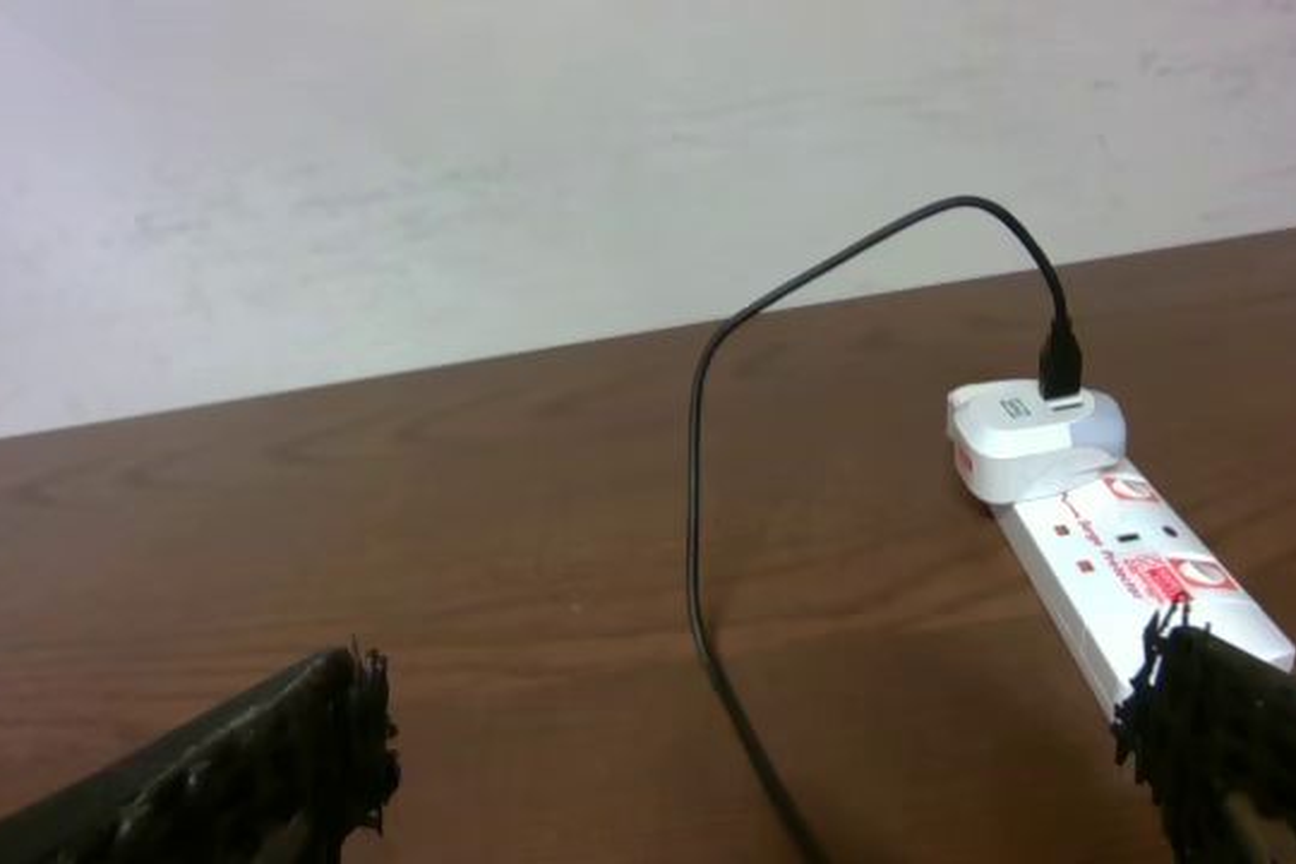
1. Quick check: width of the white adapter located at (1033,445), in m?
Roughly 0.076 m.
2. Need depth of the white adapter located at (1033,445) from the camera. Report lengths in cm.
Roughly 34.1 cm.
